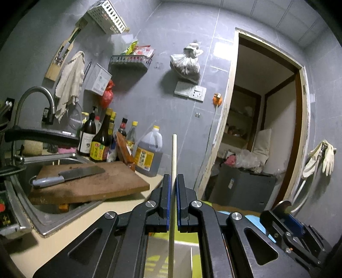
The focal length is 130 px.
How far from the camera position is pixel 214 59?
0.680 meters

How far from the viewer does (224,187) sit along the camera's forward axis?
1221 mm

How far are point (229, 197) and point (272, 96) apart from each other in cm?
155.0

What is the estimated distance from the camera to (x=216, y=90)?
0.686 m

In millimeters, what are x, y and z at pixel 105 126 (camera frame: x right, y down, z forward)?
(-319, -84, 568)

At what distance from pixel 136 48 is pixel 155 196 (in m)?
0.910

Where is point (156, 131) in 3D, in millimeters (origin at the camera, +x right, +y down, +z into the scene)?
(-76, -66, 663)

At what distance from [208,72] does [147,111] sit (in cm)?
44.1

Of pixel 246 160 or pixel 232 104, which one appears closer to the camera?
pixel 246 160

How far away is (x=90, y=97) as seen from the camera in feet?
2.074

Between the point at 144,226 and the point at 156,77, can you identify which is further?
the point at 156,77

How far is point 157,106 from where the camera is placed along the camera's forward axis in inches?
28.67

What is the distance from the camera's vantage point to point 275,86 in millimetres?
1300

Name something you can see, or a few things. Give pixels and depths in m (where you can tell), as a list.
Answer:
- open doorway (263,128)
- cleaver (70,174): 0.323 m
- steel sink (42,220)
- pale wooden chopstick (173,150)
- wooden cutting board (102,188): 0.314 m

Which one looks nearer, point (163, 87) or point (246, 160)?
point (163, 87)

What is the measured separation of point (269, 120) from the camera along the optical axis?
144.8 cm

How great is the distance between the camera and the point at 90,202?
26.4cm

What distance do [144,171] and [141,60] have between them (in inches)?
24.22
